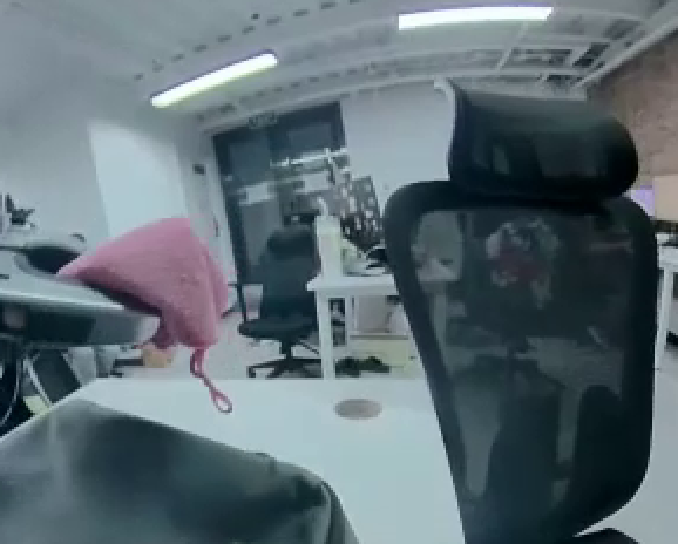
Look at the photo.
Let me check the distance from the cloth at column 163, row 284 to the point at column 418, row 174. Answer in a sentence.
The straight-line distance between the cloth at column 163, row 284 and the point at column 418, row 174 is 4.73 m.
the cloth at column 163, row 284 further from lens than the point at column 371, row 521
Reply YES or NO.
NO
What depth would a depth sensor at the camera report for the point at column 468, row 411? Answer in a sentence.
The camera sees the point at column 468, row 411 at a depth of 0.42 m.
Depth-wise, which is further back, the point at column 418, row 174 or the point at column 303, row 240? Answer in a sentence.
Checking the point at column 418, row 174 against the point at column 303, row 240, the farther from the camera turns out to be the point at column 418, row 174.
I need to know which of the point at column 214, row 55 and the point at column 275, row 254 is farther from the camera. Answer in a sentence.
Of the point at column 214, row 55 and the point at column 275, row 254, the more distant from the viewpoint is the point at column 214, row 55.
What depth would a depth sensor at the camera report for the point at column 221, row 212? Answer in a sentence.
Looking through the camera, the point at column 221, row 212 is about 4.91 m away.
